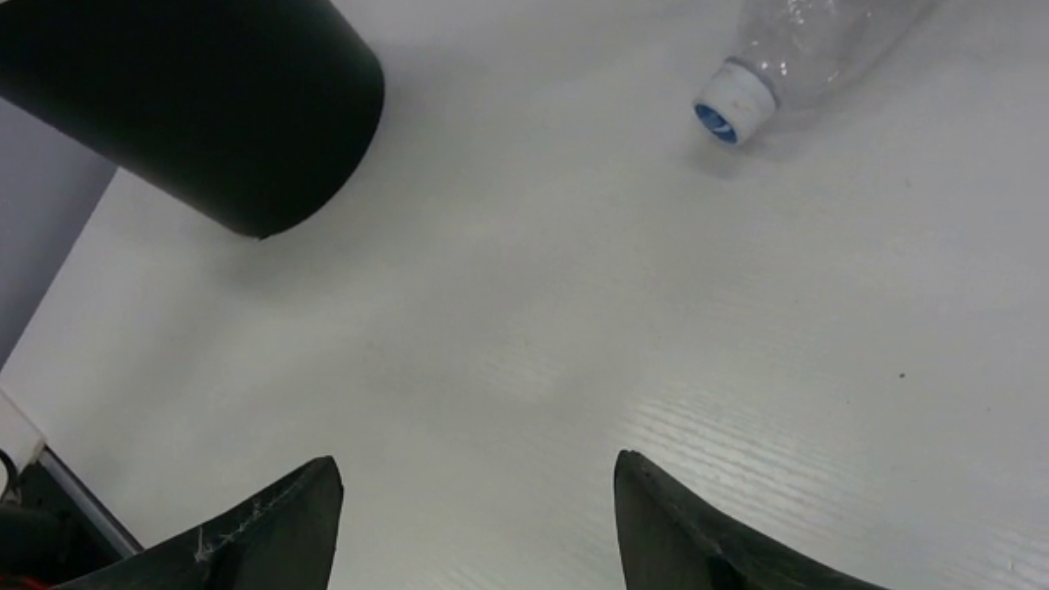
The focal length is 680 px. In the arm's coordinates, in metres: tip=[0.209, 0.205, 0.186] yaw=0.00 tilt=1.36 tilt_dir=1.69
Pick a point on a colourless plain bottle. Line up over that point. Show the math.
Colourless plain bottle: pixel (820, 21)
Spot straight below the gripper: (688, 580)
Error right in the picture ≈ 0.100 m
Error up in the picture ≈ 0.208 m
Picture right, in the arm's axes = (cos(yaw), sin(yaw)) = (cos(0.00), sin(0.00)) = (1.000, 0.000)
Picture up, in the arm's axes = (-sin(yaw), cos(yaw)) = (0.000, 1.000)
Move = error right * picture right + error up * picture up = 0.100 * (1.000, 0.000) + 0.208 * (0.000, 1.000) = (0.100, 0.208) m
Goal = tip + move = (0.209, 0.205) + (0.100, 0.208) = (0.309, 0.413) m
Distance to move = sqrt(0.100^2 + 0.208^2) = 0.231 m
Lined up to begin with (within 0.02 m)? 0.231 >= 0.02, so no
